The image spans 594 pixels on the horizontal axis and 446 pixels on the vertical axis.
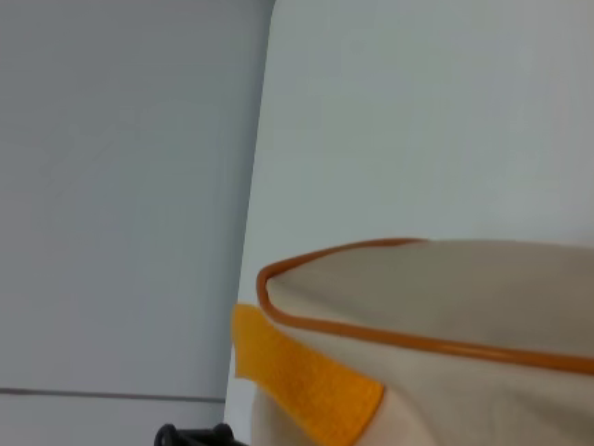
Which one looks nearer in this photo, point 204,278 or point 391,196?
point 391,196

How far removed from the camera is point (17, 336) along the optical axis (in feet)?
2.410

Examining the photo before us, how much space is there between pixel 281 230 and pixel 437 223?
246 mm

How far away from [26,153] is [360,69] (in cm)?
31.8

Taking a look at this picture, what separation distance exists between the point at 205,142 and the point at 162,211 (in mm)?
81

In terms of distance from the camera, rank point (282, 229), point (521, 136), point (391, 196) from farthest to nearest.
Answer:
point (282, 229) → point (391, 196) → point (521, 136)

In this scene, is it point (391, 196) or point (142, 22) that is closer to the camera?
point (391, 196)

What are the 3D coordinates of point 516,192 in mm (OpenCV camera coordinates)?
(114, -16, 433)

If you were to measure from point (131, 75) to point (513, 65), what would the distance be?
44.1 centimetres

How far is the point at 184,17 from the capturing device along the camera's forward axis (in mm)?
816

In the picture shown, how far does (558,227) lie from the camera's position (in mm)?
399

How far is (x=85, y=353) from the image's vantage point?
75.8 centimetres

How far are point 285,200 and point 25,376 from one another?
0.892ft

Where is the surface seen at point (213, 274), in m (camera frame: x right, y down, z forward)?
(-0.081, 0.050, 0.814)

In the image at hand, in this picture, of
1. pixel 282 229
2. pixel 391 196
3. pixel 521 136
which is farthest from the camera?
pixel 282 229

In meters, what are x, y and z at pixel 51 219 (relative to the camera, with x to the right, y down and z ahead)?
(-0.220, -0.003, 0.752)

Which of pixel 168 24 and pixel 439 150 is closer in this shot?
pixel 439 150

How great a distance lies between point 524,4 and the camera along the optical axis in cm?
45.0

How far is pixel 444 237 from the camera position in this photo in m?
0.486

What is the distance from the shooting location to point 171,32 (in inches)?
31.86

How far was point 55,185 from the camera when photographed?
2.478 ft

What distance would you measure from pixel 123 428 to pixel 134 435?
0.012 meters

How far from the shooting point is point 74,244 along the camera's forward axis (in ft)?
2.492
